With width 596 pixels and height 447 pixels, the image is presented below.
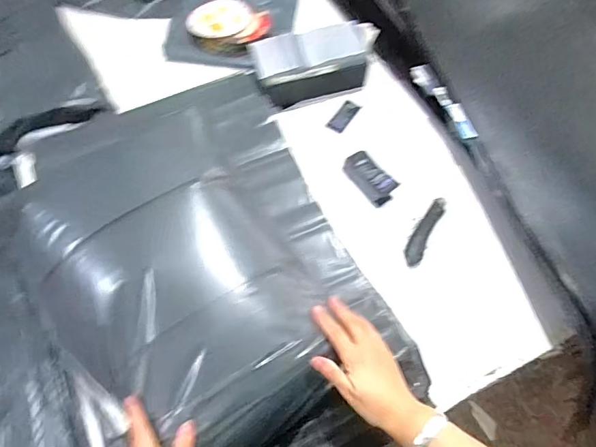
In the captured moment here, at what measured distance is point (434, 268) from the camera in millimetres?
666

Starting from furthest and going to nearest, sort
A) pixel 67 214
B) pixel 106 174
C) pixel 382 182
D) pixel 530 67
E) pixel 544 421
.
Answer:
pixel 544 421
pixel 530 67
pixel 382 182
pixel 106 174
pixel 67 214

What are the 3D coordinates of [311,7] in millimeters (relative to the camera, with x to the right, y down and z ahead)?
(30, -492, 933)

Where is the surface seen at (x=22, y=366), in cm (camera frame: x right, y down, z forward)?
(-39.0, 20.3, 57.9)

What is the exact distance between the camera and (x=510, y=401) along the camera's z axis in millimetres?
1311

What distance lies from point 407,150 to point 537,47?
0.367 meters

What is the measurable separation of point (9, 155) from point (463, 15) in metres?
0.953

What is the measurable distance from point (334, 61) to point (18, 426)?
0.758 m

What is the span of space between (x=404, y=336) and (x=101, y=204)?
0.475 meters

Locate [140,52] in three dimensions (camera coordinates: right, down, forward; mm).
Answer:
(-328, -358, 855)

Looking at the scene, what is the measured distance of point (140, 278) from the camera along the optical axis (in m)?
0.491

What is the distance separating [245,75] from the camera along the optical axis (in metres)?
0.763

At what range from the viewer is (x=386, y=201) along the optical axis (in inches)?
28.16

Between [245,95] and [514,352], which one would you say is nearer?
[514,352]

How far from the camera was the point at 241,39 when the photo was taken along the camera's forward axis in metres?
0.849

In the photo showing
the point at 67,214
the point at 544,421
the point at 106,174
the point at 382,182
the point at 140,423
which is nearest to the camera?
the point at 140,423

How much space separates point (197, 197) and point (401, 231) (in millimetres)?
347

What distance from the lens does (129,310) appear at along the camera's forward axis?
0.486 m

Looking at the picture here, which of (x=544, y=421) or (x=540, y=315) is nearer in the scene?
(x=540, y=315)

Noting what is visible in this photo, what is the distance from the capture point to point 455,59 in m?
0.904

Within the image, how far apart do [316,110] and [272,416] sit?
55.6 centimetres

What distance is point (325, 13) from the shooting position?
93.1 centimetres

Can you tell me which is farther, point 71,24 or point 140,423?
point 71,24
